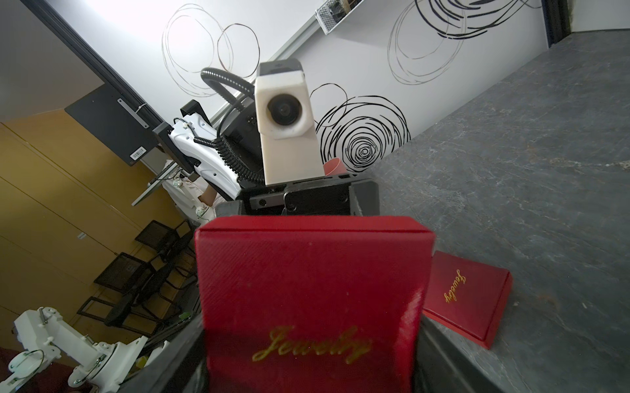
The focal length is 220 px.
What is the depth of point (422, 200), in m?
0.459
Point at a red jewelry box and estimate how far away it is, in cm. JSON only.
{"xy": [313, 287], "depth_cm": 7.4}
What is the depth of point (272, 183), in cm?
19.3
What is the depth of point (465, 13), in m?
0.562
